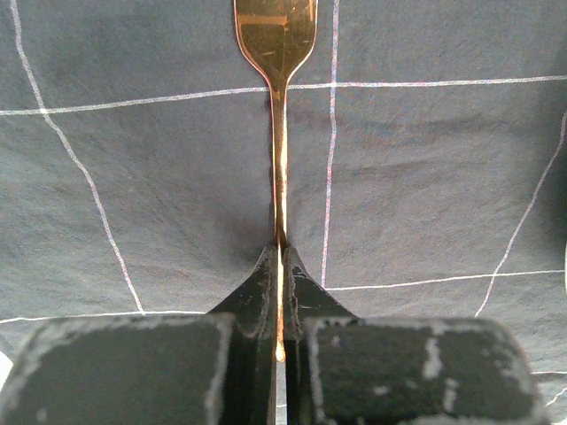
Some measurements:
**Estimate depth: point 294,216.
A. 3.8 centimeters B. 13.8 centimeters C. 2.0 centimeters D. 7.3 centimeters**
B. 13.8 centimeters

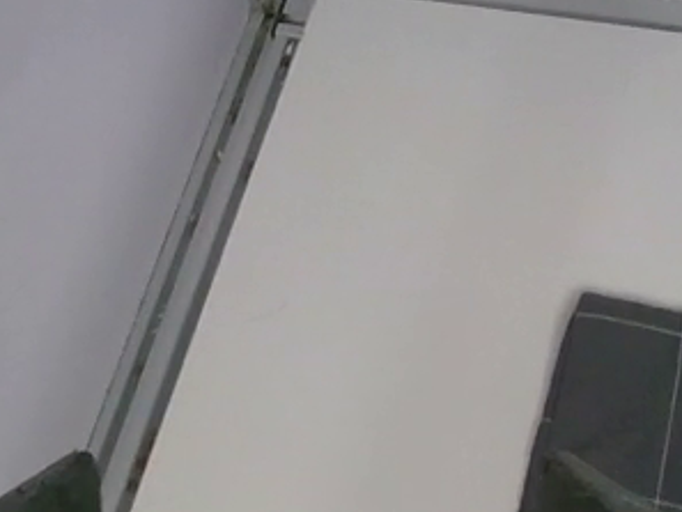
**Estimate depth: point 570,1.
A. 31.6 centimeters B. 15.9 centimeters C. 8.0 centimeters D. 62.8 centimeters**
D. 62.8 centimeters

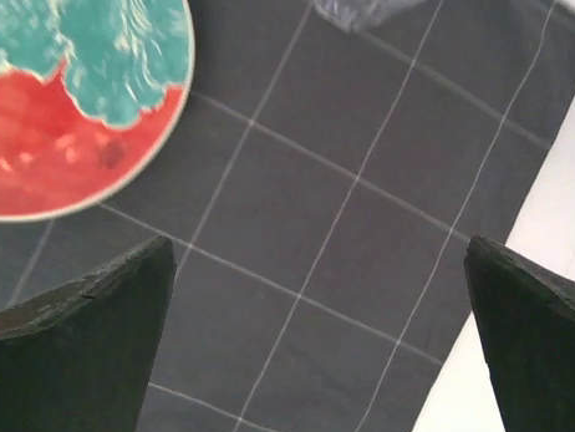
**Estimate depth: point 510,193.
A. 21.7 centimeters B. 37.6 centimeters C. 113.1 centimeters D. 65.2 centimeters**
B. 37.6 centimeters

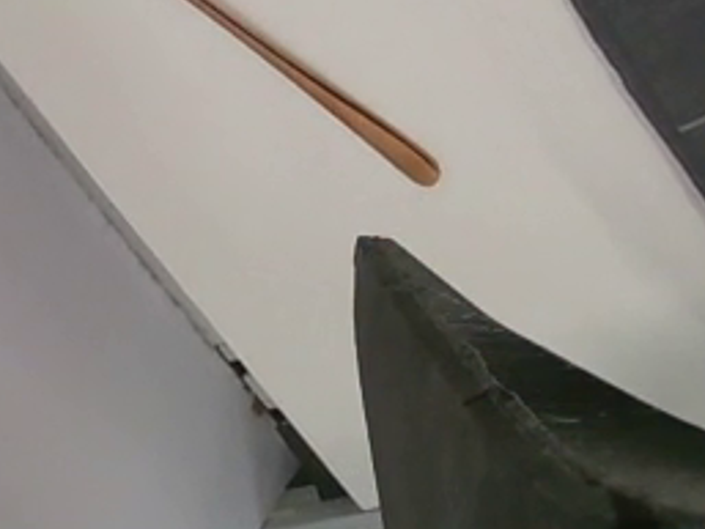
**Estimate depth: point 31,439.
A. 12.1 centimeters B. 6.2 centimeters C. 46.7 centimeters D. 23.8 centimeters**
C. 46.7 centimeters

